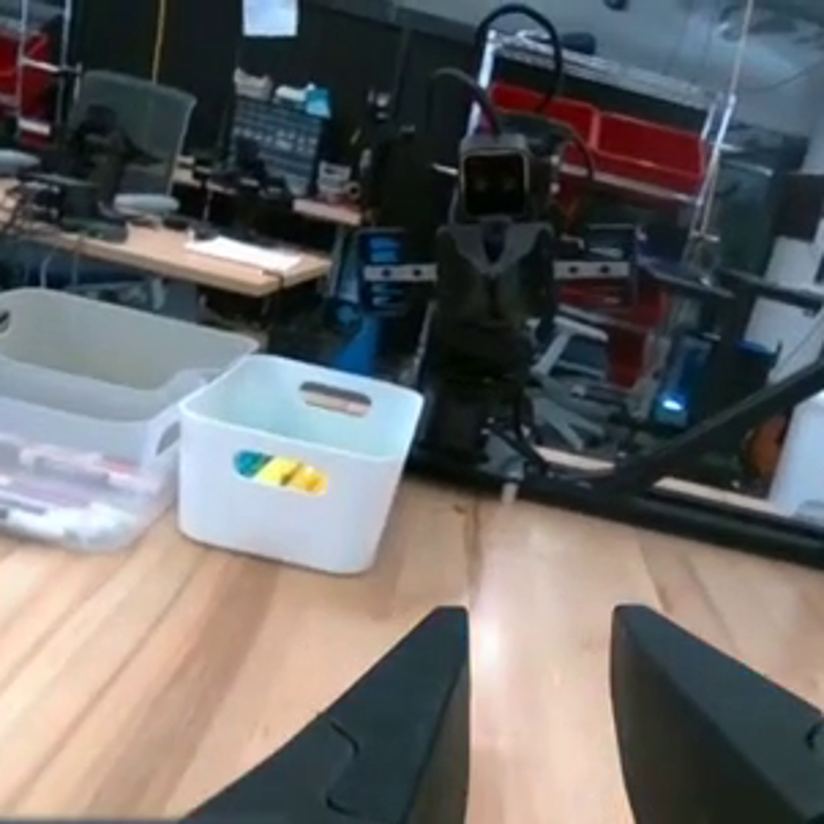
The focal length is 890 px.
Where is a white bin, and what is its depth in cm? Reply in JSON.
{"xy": [309, 418], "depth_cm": 69.5}
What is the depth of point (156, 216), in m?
2.483
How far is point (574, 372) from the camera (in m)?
4.077
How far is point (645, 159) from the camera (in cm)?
423.1
